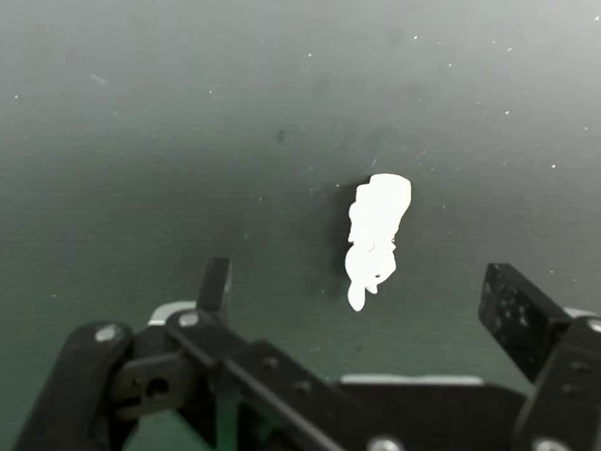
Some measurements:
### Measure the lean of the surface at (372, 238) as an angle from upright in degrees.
76 deg.

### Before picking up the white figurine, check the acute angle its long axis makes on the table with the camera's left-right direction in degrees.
81 deg.

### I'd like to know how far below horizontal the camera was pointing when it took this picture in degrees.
64 deg.

